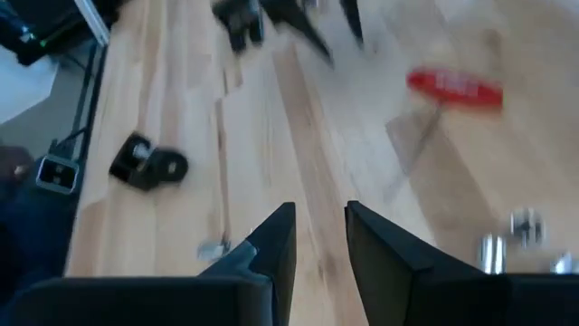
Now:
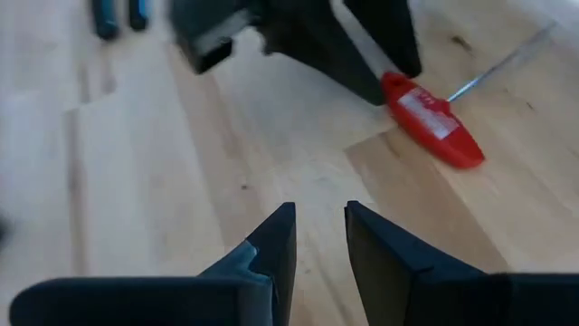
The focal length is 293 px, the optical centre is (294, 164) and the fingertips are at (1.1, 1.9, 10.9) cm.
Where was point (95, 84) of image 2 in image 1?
[231, 83]
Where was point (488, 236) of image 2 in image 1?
[479, 188]
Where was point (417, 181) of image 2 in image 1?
[431, 145]
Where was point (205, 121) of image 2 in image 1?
[296, 107]
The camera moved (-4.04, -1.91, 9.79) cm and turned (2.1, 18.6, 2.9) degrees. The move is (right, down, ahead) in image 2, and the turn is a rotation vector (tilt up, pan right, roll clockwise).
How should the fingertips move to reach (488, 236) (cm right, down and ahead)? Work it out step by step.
In image 1: (479, 188)
Lens distortion: small
With the camera's turn undone = (479, 188) rotated by (-2.1, -18.6, -2.9) degrees = (367, 189)
Shift in x = 367 - 488 = -121 px
Pixels from centre = 367 - 294 = 73 px
Depth = (focal length × move right - pixels from centre × move ahead) / shift = (293 × (-4.04) - 73 × 9.79) / (-121) = (-1183.72 - 714.67) / (-121) = -1898.39 / (-121) = 15.7 cm
Right of the camera = (x - centre x) × depth / focal length = (488 - 294) × 15.7 / 293 = 10.4 cm
Down from the camera = (y - centre y) × depth / focal length = (236 - 164) × 15.7 / 293 = 3.9 cm
From the fingertips = (right, down, depth) - fingertips = (10.4, 3.9, 15.7) - (1.1, 1.9, 10.9) = (9.3, 2.0, 4.8) cm
Would closing now pinch that exact spot? no
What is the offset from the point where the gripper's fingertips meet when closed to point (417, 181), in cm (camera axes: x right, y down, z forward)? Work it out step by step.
In image 1: (431, 145)
Lens distortion: small
With the camera's turn undone = (431, 145) rotated by (-2.1, -18.6, -2.9) degrees = (326, 153)
Shift in x = 326 - 417 = -91 px
Pixels from centre = 326 - 294 = 32 px
Depth = (focal length × move right - pixels from centre × move ahead) / shift = (293 × (-4.04) - 32 × 9.79) / (-91) = (-1183.72 - 313.28) / (-91) = -1497 / (-91) = 16.5 cm
Right of the camera = (x - centre x) × depth / focal length = (417 - 294) × 16.5 / 293 = 6.9 cm
Down from the camera = (y - centre y) × depth / focal length = (181 - 164) × 16.5 / 293 = 1.0 cm
From the fingertips = (right, down, depth) - fingertips = (6.9, 1.0, 16.5) - (1.1, 1.9, 10.9) = (5.8, -0.9, 5.6) cm
Would closing now pinch that exact spot? no
